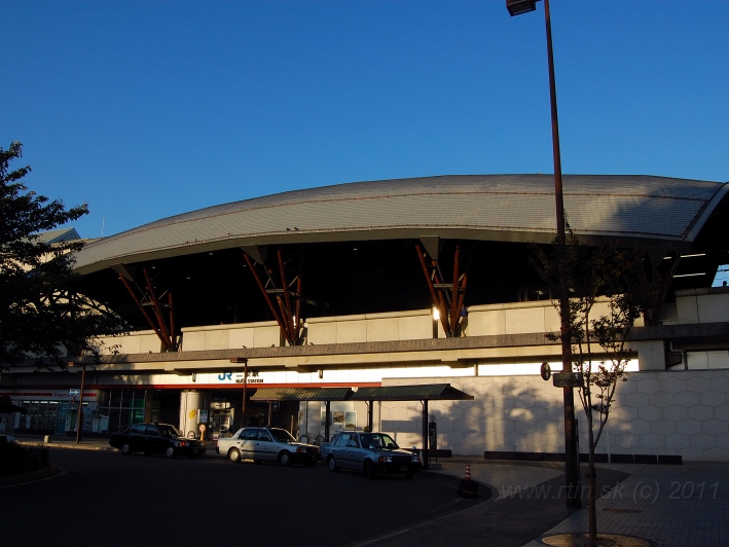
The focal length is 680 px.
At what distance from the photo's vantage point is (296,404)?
4252 centimetres

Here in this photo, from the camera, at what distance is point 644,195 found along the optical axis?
32.3 metres

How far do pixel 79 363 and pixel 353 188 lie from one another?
21.4 metres

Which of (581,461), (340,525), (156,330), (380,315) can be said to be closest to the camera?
(340,525)

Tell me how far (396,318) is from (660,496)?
72.5 feet

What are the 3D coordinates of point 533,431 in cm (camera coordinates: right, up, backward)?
(771, -722, -3112)

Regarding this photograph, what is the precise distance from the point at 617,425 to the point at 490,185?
14270mm

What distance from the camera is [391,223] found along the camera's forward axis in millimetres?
34751

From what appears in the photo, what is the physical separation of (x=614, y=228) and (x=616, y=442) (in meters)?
9.21

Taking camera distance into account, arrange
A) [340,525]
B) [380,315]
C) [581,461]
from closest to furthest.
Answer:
[340,525] → [581,461] → [380,315]

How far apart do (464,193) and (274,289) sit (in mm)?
12236

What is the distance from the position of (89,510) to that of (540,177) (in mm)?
31263

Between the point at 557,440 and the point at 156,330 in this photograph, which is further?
the point at 156,330

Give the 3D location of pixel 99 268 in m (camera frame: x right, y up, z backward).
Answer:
(-17.18, 0.30, -43.52)

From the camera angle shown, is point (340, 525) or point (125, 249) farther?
point (125, 249)

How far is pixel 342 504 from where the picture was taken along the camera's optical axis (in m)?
15.8

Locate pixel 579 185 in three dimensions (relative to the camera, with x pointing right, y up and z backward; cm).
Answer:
(1099, 450, -3484)

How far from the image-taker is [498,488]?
726 inches

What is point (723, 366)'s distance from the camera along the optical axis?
96.6 ft

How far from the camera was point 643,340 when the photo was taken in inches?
1189

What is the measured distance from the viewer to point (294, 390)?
115ft

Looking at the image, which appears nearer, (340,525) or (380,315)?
(340,525)

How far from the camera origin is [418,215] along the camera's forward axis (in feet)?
114
